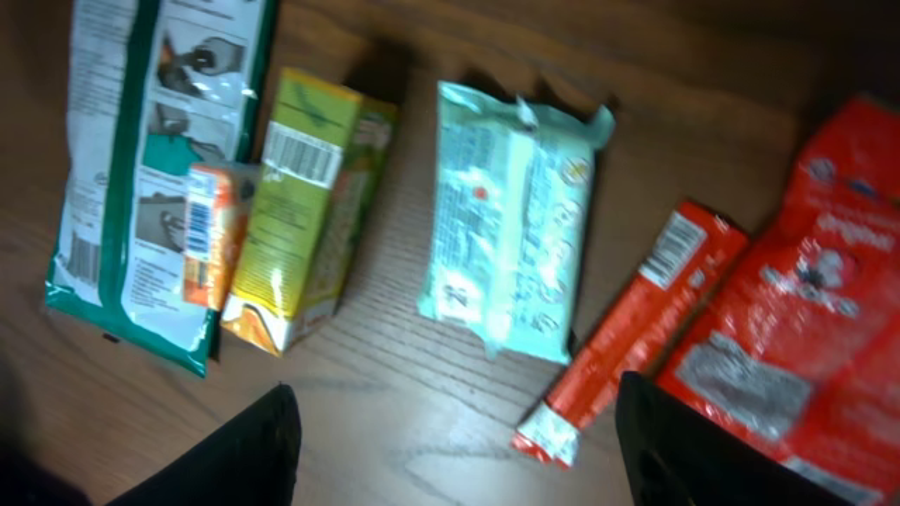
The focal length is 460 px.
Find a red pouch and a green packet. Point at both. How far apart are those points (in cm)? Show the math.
Red pouch: pixel (701, 243), depth ~ 20.8 cm
Green packet: pixel (516, 148), depth ~ 20.4 cm
Difference across the image ~ 9.5 cm
Depth difference = 20.8 - 20.4 = 0.4 cm
Straight-line distance = sqrt(difference across the image**2 + depth difference**2) = sqrt(9.5**2 + 0.4**2) = 9.5 cm
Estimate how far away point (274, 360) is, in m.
0.294
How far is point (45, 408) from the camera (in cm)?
36.4
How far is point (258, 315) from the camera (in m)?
0.221
